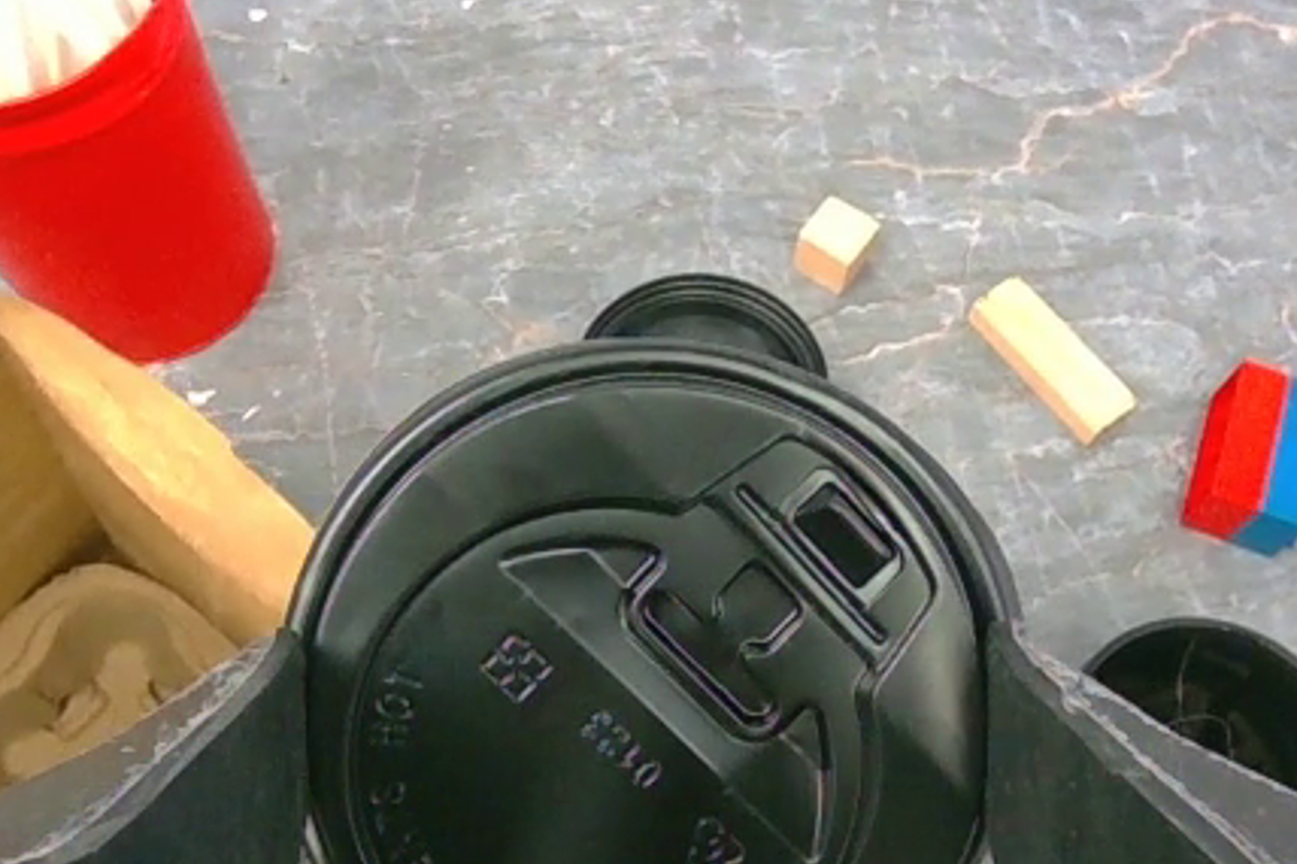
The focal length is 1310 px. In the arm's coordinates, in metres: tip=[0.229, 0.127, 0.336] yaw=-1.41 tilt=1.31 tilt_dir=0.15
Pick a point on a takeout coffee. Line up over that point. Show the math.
Takeout coffee: pixel (646, 698)
Going straight down, the gripper lands at: (649, 666)
Error right in the picture: about -0.001 m
Error up in the picture: about -0.004 m
Picture right, in the arm's axes = (cos(yaw), sin(yaw)) = (cos(-1.41), sin(-1.41)) = (0.160, -0.987)
Picture up, in the arm's axes = (-sin(yaw), cos(yaw)) = (0.987, 0.160)
Move = error right * picture right + error up * picture up = -0.001 * (0.160, -0.987) + (-0.004) * (0.987, 0.160) = (-0.004, 0.000) m
Goal = tip + move = (0.229, 0.127) + (-0.004, 0.000) = (0.225, 0.127) m
Distance to move = sqrt((-0.004)^2 + 0.000^2) = 0.004 m
Lined up before moving (within 0.02 m)? 0.004 < 0.02, so yes
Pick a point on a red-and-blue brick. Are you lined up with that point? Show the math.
Red-and-blue brick: pixel (1259, 456)
Going straight down, the gripper lands at: (649, 666)
Error right in the picture: about 0.236 m
Error up in the picture: about 0.182 m
Picture right, in the arm's axes = (cos(yaw), sin(yaw)) = (cos(-1.41), sin(-1.41)) = (0.160, -0.987)
Picture up, in the arm's axes = (-sin(yaw), cos(yaw)) = (0.987, 0.160)
Move = error right * picture right + error up * picture up = 0.236 * (0.160, -0.987) + 0.182 * (0.987, 0.160) = (0.217, -0.204) m
Goal = tip + move = (0.229, 0.127) + (0.217, -0.204) = (0.446, -0.077) m
Distance to move = sqrt(0.217^2 + (-0.204)^2) = 0.298 m
Lined up (within 0.02 m)? 0.298 >= 0.02, so no
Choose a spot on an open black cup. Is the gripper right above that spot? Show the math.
Open black cup: pixel (1234, 707)
Going straight down, the gripper lands at: (649, 666)
Error right in the picture: about 0.183 m
Error up in the picture: about 0.066 m (as if seen from straight overhead; perspective puts the point's pixel below the landing spot)
Picture right, in the arm's axes = (cos(yaw), sin(yaw)) = (cos(-1.41), sin(-1.41)) = (0.160, -0.987)
Picture up, in the arm's axes = (-sin(yaw), cos(yaw)) = (0.987, 0.160)
Move = error right * picture right + error up * picture up = 0.183 * (0.160, -0.987) + 0.066 * (0.987, 0.160) = (0.094, -0.170) m
Goal = tip + move = (0.229, 0.127) + (0.094, -0.170) = (0.323, -0.043) m
Distance to move = sqrt(0.094^2 + (-0.170)^2) = 0.194 m
Lined up (within 0.02 m)? 0.194 >= 0.02, so no
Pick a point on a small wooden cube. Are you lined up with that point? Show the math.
Small wooden cube: pixel (837, 244)
Going straight down, the gripper lands at: (649, 666)
Error right in the picture: about 0.080 m
Error up in the picture: about 0.280 m
Picture right, in the arm's axes = (cos(yaw), sin(yaw)) = (cos(-1.41), sin(-1.41)) = (0.160, -0.987)
Picture up, in the arm's axes = (-sin(yaw), cos(yaw)) = (0.987, 0.160)
Move = error right * picture right + error up * picture up = 0.080 * (0.160, -0.987) + 0.280 * (0.987, 0.160) = (0.289, -0.034) m
Goal = tip + move = (0.229, 0.127) + (0.289, -0.034) = (0.518, 0.093) m
Distance to move = sqrt(0.289^2 + (-0.034)^2) = 0.291 m
Lined up (within 0.02 m)? 0.291 >= 0.02, so no
